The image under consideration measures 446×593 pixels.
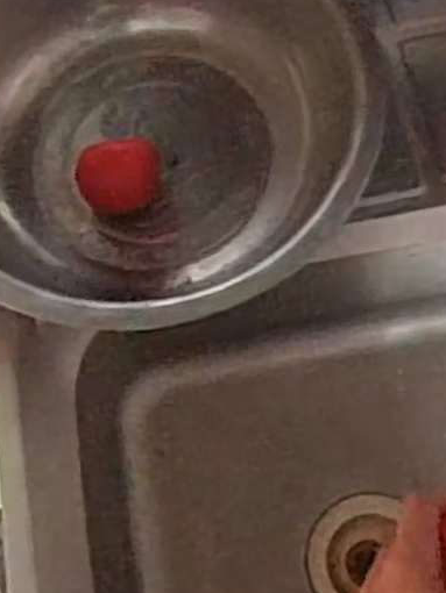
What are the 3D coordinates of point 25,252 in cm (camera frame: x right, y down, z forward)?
(-14.7, -3.3, 65.7)

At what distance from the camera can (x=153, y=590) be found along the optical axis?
0.73 metres

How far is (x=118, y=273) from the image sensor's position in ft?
2.21

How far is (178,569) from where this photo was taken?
29.44 inches

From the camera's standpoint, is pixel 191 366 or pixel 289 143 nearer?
pixel 289 143

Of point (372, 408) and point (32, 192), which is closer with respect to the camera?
point (32, 192)

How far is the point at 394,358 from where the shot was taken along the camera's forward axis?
815 millimetres

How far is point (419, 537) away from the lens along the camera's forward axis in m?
0.46

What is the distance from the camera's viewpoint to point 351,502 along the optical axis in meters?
0.78

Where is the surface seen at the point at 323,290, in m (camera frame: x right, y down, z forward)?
(0.093, -0.006, 0.821)

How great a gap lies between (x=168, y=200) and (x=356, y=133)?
17.8 centimetres

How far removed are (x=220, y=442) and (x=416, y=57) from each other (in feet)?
1.23

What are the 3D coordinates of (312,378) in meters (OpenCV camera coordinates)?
(0.083, 0.075, 0.818)

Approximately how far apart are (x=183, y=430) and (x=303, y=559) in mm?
150

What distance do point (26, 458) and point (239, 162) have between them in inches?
11.18

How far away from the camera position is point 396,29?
742mm

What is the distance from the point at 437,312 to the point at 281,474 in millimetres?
206

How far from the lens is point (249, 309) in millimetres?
824

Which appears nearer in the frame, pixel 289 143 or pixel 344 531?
pixel 289 143

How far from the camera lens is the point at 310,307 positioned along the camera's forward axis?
82.6 cm

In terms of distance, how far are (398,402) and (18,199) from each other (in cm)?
38.2
